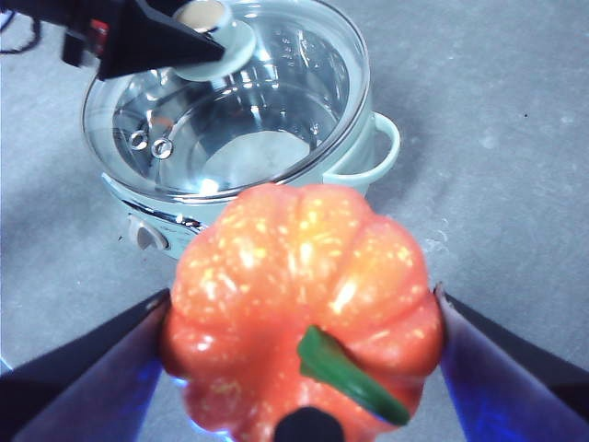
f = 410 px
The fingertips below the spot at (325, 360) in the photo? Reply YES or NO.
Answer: NO
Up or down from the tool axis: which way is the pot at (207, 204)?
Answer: down
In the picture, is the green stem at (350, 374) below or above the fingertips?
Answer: below
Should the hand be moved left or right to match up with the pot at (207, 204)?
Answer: left
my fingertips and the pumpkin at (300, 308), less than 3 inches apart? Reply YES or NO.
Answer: YES
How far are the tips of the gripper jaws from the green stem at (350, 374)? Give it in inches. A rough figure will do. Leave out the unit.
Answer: 2
